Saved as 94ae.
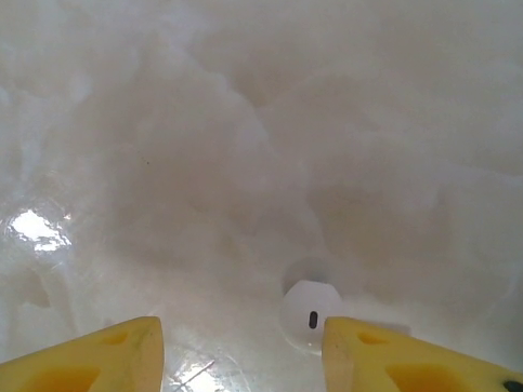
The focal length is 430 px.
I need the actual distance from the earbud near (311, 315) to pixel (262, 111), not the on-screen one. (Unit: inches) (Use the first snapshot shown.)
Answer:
2.0 inches
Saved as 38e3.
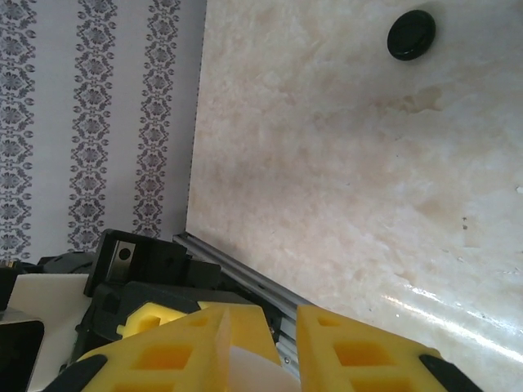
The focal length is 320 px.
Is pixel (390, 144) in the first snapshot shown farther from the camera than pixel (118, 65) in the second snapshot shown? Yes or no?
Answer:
No
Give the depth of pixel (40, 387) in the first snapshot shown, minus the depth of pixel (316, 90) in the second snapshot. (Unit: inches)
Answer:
-15.2 inches
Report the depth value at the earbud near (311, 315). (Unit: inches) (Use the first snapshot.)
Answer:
4.2 inches
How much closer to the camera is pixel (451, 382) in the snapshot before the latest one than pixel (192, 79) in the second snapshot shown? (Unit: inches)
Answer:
28.0 inches
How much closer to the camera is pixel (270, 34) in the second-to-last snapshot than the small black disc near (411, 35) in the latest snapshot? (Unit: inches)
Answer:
9.2 inches
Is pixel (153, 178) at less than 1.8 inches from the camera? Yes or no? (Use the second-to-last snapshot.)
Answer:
No
